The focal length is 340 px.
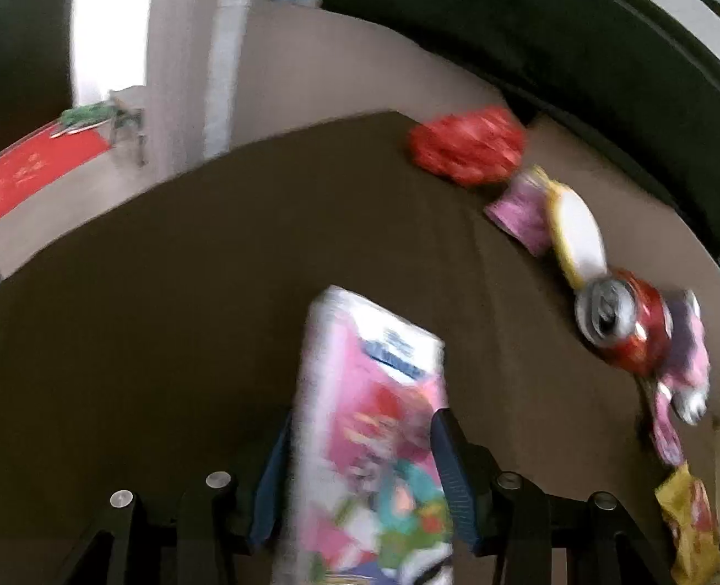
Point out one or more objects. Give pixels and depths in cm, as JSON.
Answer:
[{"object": "pink kleenex tissue pack", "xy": [367, 450], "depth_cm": 9.9}]

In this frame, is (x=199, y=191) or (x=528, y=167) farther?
(x=528, y=167)

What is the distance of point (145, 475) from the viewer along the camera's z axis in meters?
0.091

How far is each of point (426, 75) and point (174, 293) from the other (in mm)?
379

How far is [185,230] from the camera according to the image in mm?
166

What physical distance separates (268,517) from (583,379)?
0.679 feet

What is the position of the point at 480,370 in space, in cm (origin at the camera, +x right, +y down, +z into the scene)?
(6.2, 3.9, 16.4)

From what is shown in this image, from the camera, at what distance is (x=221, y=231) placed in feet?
0.566

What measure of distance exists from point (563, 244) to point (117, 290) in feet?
0.929

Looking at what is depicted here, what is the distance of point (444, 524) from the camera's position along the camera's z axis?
0.093 meters

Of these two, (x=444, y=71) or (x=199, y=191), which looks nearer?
(x=199, y=191)

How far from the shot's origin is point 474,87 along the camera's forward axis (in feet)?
1.077

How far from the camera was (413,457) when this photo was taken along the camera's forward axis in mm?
104

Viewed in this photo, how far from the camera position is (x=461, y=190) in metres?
0.284

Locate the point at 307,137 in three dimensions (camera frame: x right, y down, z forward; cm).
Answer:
(-4.5, -13.4, 26.8)

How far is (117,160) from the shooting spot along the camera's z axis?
1025 millimetres

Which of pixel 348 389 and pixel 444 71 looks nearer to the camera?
pixel 348 389

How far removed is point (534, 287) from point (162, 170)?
683 millimetres
